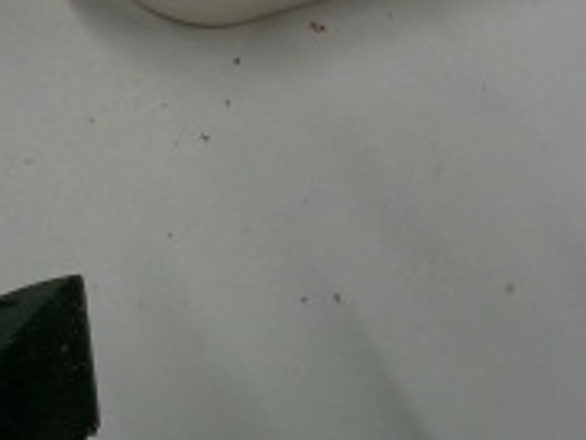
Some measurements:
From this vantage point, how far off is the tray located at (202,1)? Close to 15.3 centimeters.
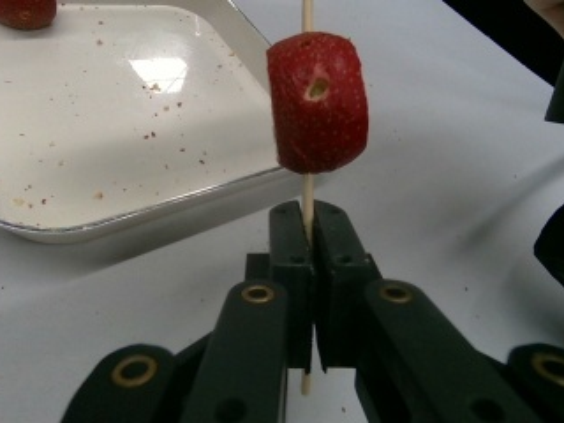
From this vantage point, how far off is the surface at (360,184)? Close to 19.5 centimeters.
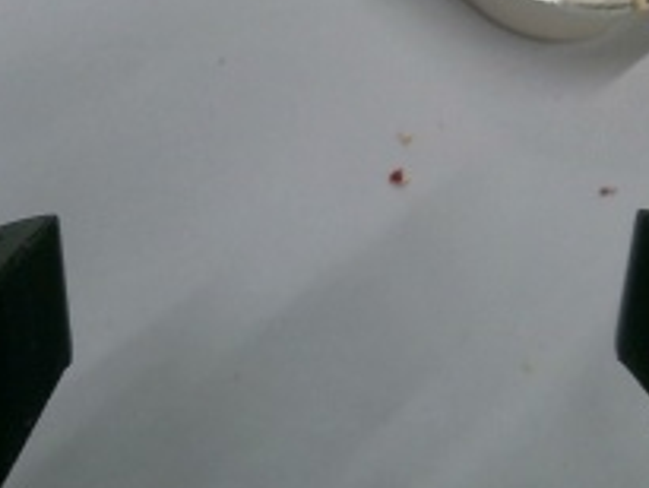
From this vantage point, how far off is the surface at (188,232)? Close to 13.7 centimeters.
